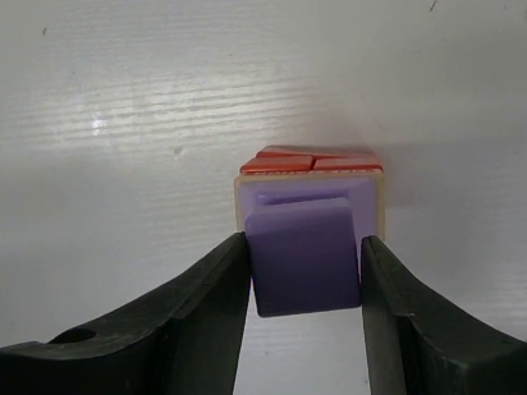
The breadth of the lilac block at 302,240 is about 3.0 cm.
